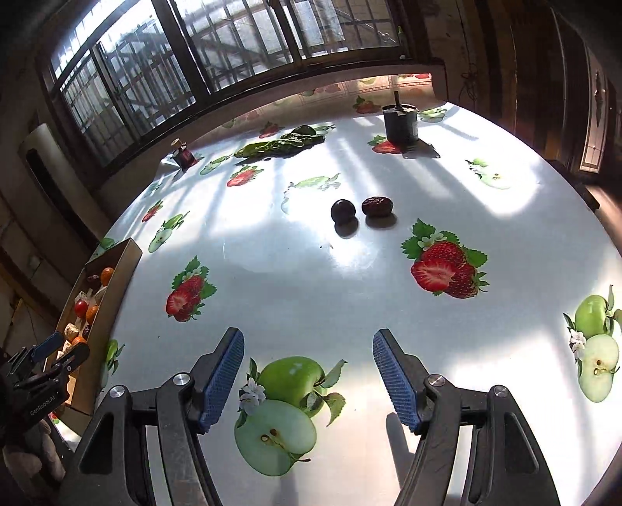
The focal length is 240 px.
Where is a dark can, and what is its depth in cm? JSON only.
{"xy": [400, 123], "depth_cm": 30.6}
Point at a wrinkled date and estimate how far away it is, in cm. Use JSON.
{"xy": [377, 206], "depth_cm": 22.3}
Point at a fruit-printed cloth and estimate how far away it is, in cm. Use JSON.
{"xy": [311, 273], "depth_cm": 21.4}
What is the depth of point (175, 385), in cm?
6.8
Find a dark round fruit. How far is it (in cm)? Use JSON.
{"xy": [343, 210], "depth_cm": 23.3}
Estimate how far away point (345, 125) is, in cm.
45.1
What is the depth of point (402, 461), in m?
0.099
